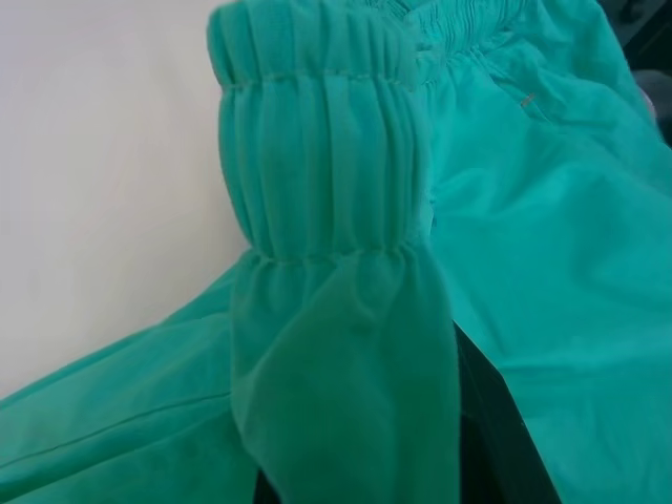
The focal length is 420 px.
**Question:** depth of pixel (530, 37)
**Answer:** About 0.160 meters.

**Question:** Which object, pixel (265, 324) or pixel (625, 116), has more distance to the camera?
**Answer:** My answer is pixel (625, 116).

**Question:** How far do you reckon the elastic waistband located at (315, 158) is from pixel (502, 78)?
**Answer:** approx 0.121 meters

